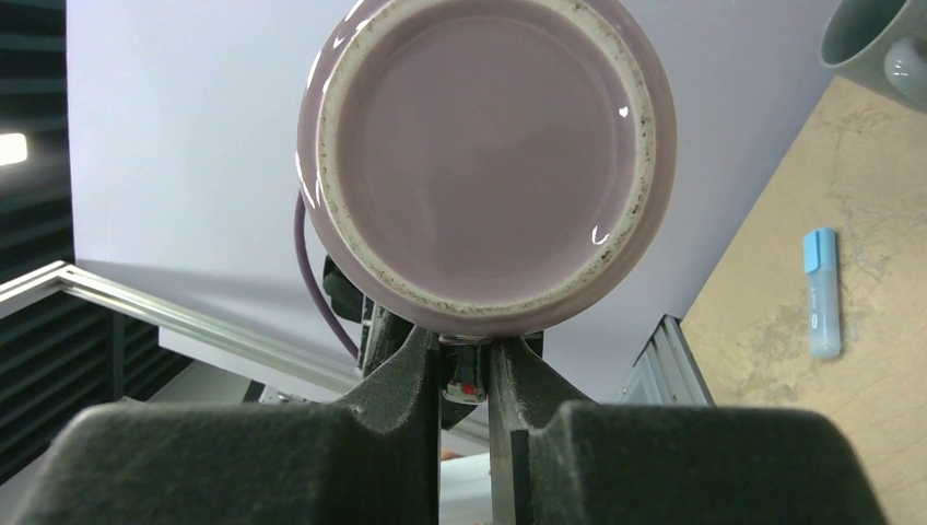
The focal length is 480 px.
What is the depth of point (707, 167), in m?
0.570
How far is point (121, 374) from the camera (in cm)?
288.3
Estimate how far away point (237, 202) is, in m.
0.697
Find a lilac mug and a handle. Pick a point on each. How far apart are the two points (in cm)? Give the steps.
Lilac mug: at (488, 133), depth ≈ 10.2 cm
Handle: at (905, 68), depth ≈ 29.3 cm
Difference across the image ≈ 28.3 cm
Depth difference = 29.3 − 10.2 = 19.1 cm
Distance = √(difference across the image² + depth difference²) = √(28.3² + 19.1²) = 34.1 cm
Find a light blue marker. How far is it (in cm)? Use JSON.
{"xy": [822, 237], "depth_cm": 40.2}
